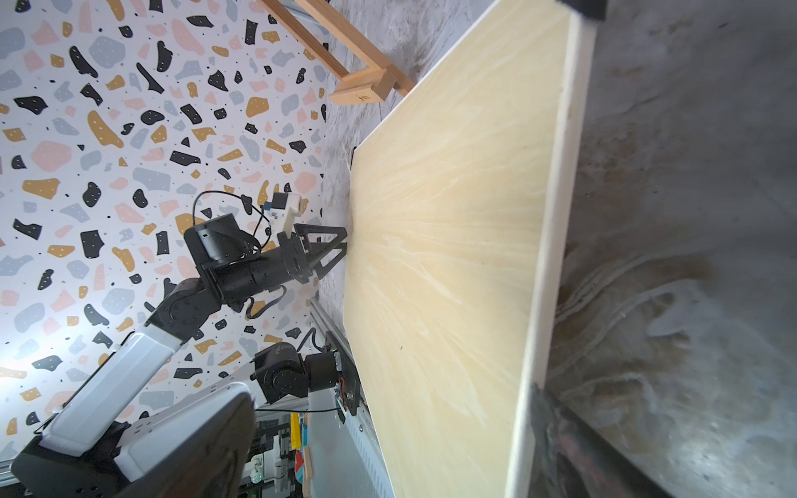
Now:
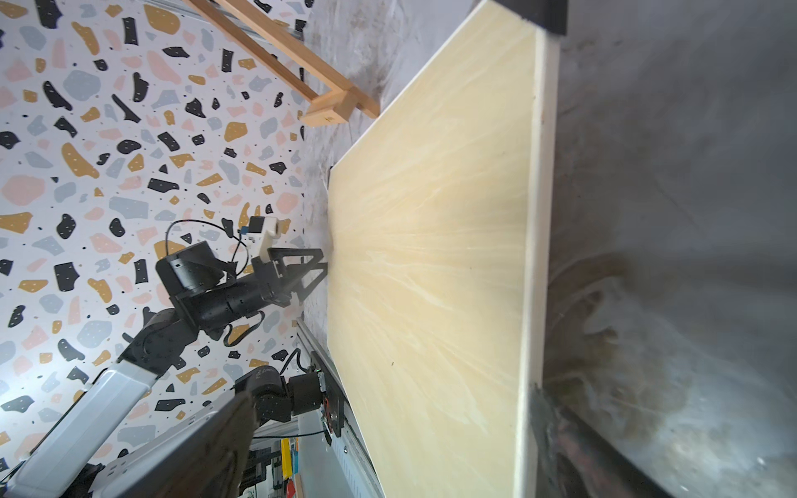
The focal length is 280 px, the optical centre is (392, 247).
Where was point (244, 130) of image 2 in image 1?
[266, 105]
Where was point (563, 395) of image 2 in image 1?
[616, 396]
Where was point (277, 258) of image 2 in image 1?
[302, 234]
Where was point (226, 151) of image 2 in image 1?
[247, 126]
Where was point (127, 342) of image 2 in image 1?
[150, 310]
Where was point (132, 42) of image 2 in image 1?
[157, 8]
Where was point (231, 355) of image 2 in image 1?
[246, 329]
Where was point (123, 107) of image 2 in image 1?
[147, 76]
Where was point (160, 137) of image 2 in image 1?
[182, 109]
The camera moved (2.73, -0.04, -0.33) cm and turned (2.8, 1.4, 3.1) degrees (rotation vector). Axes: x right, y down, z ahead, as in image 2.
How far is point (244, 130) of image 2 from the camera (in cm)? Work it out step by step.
In image 1: (266, 105)
Lens distortion: small, but non-square pixels can throw off triangulation
Depth by eye ≈ 73.5 cm
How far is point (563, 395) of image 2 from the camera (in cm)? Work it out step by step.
In image 1: (616, 396)
Lens distortion: small, but non-square pixels can throw off triangulation
Depth by eye ≈ 14.8 cm
